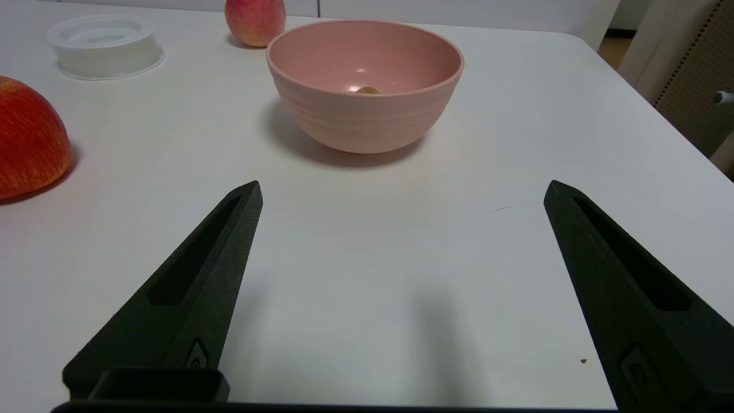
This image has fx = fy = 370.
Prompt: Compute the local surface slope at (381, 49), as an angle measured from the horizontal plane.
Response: About 74°

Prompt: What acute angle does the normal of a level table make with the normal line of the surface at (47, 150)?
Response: About 88°

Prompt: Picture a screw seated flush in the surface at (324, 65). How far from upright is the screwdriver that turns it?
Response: About 65°

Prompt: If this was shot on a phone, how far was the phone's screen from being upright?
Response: About 43°

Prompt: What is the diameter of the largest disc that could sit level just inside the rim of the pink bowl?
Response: About 14 cm

